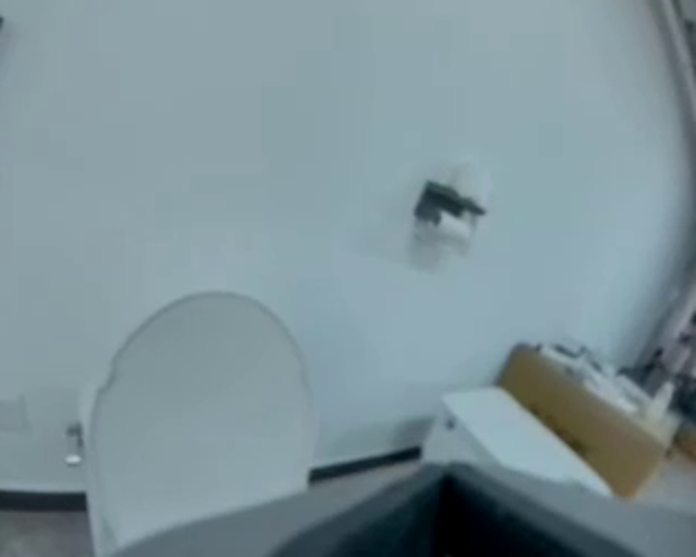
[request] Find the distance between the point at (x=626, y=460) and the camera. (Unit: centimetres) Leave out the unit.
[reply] 85.8
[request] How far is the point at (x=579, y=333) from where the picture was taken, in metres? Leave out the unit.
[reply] 1.752
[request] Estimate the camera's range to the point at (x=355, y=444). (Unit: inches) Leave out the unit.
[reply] 45.0
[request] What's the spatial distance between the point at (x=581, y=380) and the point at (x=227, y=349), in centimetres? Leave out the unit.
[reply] 141.6
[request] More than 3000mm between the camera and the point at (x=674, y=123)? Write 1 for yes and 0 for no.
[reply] 0
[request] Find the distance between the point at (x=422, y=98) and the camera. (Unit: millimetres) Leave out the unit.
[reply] 749
